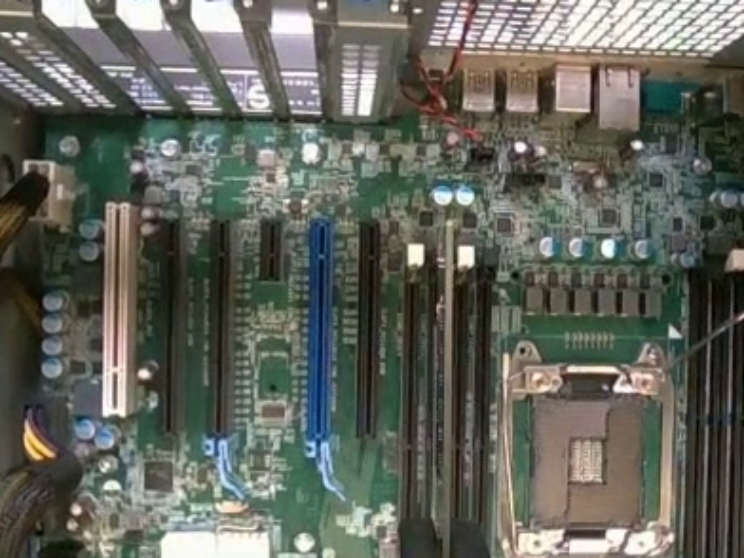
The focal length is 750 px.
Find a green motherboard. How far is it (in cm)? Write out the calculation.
Pixel: (209, 505)
Opposite edges: (40, 396), (682, 353)
Span in the image = √((682 − 40)² + (396 − 353)²) = 643 px
Real span ≈ 27.4 cm
Distance = focal length × real span / span in the image = 750 × 27.4 / 643 = 32.0 cm
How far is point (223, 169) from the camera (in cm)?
31.4
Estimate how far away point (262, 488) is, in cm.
31.6
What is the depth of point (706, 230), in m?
0.326
